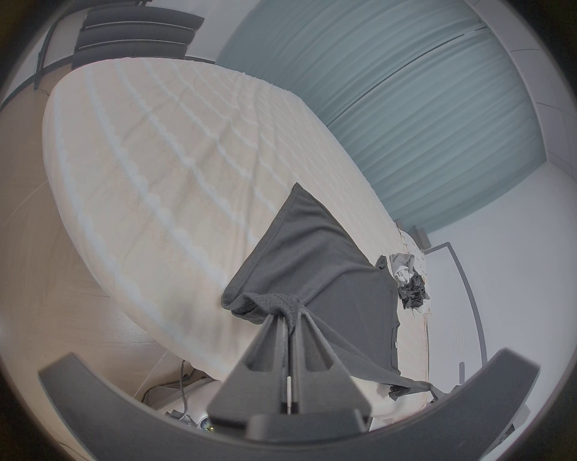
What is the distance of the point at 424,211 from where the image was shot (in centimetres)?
145.4

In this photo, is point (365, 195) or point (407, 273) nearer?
point (407, 273)

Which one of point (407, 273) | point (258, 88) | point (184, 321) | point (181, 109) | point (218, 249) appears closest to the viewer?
point (184, 321)

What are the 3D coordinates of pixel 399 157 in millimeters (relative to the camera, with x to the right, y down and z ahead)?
(1121, -735, 1279)

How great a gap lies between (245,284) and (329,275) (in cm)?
17.9

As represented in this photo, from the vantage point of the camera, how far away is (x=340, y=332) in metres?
0.256

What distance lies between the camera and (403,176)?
1363 mm

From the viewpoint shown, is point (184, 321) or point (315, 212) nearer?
point (184, 321)

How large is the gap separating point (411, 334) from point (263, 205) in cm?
93.5

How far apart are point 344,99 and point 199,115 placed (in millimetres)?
1557

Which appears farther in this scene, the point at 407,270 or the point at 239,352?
the point at 407,270

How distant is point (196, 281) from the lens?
14.7 centimetres

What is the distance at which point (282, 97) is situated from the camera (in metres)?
0.709

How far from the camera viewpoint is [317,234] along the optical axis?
0.326 m

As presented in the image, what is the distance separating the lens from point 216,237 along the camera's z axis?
18.2 centimetres

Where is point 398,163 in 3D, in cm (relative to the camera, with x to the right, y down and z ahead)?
(113.4, -68.4, 131.3)

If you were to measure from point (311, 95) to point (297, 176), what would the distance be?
4.920 feet

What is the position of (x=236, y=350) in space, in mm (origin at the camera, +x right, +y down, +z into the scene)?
(-56, 131, 141)

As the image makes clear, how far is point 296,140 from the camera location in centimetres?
49.8

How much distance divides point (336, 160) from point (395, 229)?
942 mm

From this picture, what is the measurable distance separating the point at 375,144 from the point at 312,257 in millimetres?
1597

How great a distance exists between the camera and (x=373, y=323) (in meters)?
0.348

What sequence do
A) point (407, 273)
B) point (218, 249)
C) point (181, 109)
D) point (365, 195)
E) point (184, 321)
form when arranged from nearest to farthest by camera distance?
point (184, 321)
point (218, 249)
point (181, 109)
point (407, 273)
point (365, 195)
